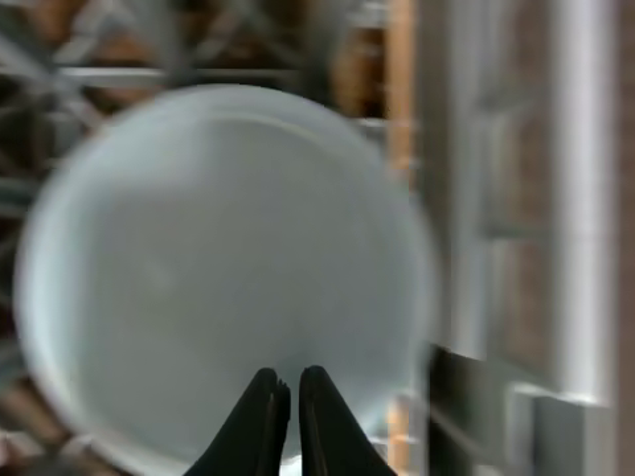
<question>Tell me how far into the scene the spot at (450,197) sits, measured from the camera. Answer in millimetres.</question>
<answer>165</answer>
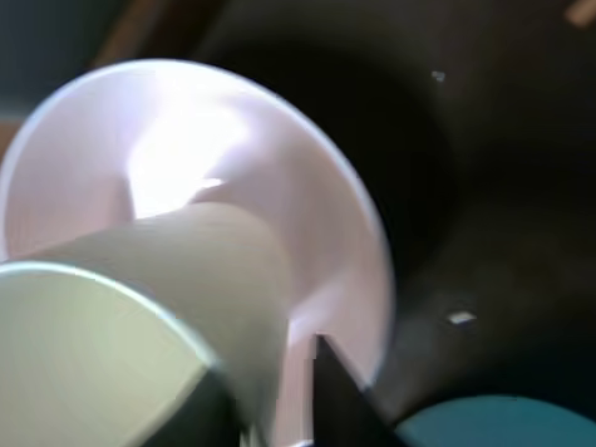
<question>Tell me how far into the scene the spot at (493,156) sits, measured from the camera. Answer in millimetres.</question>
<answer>130</answer>
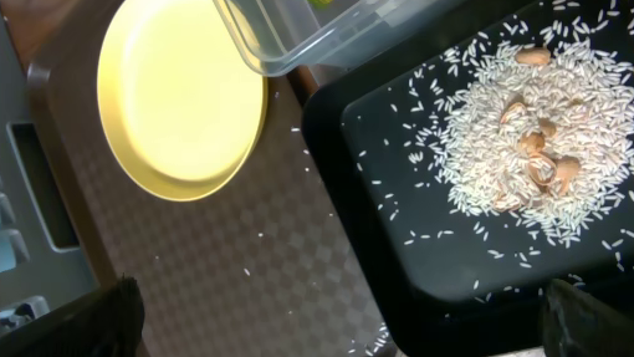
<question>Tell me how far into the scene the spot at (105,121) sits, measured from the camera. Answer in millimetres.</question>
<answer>376</answer>
